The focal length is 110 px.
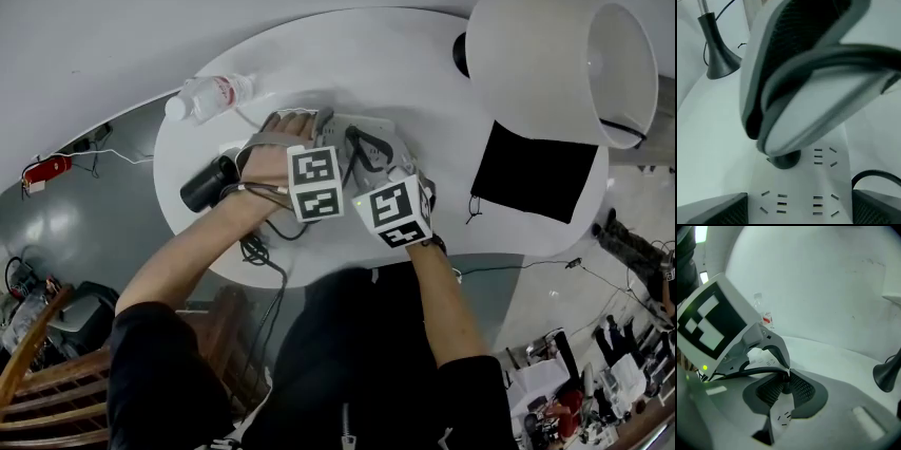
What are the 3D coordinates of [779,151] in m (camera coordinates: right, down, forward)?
(-0.005, 0.019, 0.051)

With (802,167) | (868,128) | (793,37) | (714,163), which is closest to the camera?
(793,37)

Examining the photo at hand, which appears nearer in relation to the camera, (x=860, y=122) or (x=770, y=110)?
(x=770, y=110)

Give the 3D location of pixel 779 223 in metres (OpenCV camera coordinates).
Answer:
(-0.011, 0.090, 0.065)

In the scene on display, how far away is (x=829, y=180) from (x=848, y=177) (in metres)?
0.020

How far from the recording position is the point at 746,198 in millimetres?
78

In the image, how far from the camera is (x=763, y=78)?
0.207 feet

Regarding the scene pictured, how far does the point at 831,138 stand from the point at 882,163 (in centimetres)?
8.6

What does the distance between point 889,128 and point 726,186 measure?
24.4 cm

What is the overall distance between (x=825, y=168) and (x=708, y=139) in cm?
16.2

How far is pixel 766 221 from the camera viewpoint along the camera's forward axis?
67 millimetres

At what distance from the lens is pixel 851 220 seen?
6.1 cm

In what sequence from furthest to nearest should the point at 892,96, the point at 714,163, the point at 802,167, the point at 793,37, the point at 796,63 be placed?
the point at 892,96 → the point at 714,163 → the point at 802,167 → the point at 793,37 → the point at 796,63

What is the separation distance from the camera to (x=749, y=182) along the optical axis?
104 millimetres

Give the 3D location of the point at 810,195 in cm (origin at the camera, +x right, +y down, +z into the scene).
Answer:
(1.8, 7.2, 7.9)

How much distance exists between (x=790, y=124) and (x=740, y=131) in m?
0.125

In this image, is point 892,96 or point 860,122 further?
point 892,96

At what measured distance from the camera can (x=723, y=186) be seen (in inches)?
4.03

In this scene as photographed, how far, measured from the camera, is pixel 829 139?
10.7 centimetres

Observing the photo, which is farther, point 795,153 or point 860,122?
point 860,122

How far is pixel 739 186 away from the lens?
10.1cm

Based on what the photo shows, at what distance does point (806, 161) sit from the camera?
0.316 ft

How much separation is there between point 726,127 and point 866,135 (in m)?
0.202
